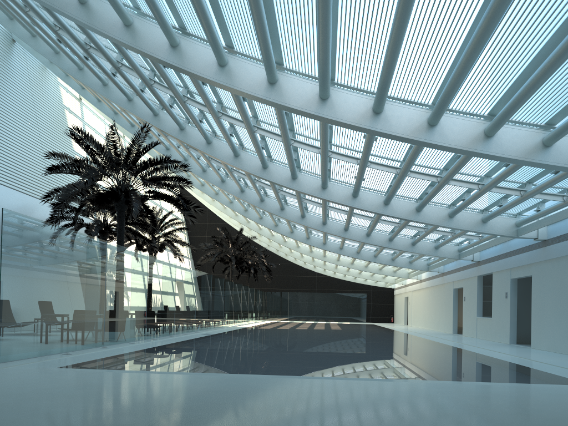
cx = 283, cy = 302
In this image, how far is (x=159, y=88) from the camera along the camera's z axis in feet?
39.4

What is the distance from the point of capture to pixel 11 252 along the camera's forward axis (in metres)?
8.48

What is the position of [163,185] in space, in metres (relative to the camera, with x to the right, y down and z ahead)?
(-3.82, -3.72, 15.33)

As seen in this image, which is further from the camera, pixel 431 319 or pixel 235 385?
pixel 431 319

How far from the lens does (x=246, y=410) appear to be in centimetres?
486

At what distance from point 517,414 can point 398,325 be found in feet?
111

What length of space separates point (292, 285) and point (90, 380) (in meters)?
39.3

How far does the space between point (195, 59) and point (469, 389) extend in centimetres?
715

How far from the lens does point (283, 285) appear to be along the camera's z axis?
45.7 m

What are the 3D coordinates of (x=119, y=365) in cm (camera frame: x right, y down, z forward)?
(-296, 112, 871)

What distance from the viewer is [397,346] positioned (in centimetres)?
1509

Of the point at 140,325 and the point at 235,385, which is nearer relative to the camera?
the point at 235,385

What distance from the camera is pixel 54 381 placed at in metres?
6.38

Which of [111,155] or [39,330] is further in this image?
[111,155]

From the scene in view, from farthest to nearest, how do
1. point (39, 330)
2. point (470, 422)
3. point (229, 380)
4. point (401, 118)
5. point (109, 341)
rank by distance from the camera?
point (109, 341), point (39, 330), point (401, 118), point (229, 380), point (470, 422)

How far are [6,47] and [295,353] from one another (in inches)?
786

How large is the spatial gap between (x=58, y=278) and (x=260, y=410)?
6.93m

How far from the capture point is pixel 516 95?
6.80 m

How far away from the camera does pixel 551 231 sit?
44.8 ft

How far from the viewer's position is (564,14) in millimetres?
5446

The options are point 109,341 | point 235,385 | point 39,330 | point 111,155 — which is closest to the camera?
point 235,385

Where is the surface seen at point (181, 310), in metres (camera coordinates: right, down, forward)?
(-3.94, 0.30, 18.62)

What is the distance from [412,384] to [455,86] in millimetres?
4237
